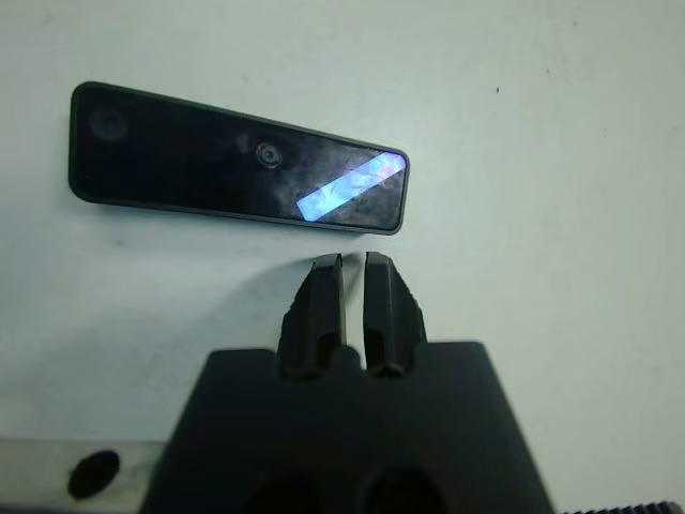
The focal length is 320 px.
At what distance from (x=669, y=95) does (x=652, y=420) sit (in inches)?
8.71

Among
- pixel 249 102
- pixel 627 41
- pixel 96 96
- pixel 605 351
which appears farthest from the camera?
pixel 605 351

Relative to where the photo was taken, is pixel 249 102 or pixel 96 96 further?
pixel 249 102

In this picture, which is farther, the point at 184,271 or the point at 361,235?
the point at 361,235

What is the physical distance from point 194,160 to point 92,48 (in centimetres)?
4.1

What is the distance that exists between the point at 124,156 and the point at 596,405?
0.864ft

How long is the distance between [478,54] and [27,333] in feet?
0.585

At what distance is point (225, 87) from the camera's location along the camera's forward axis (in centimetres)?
9.4

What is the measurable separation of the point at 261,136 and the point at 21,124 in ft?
0.200

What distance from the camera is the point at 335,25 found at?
103 mm

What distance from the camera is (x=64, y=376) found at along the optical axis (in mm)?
91

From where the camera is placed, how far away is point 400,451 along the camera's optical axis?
45 millimetres

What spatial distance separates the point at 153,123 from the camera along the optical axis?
0.254 feet

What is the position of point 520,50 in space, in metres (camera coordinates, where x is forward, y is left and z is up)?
(0.132, -0.070, 0.094)

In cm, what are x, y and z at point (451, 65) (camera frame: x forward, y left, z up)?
(12.1, -3.7, 8.0)

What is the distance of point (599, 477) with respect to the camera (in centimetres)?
21.3

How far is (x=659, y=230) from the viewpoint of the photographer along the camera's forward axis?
19.1 cm

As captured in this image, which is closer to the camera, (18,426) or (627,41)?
(18,426)

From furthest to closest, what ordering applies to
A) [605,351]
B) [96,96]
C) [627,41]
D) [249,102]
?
[605,351], [627,41], [249,102], [96,96]

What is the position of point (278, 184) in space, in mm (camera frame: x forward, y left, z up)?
(92, 22, 26)

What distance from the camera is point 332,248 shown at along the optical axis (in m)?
0.115

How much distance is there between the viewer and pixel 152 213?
93mm
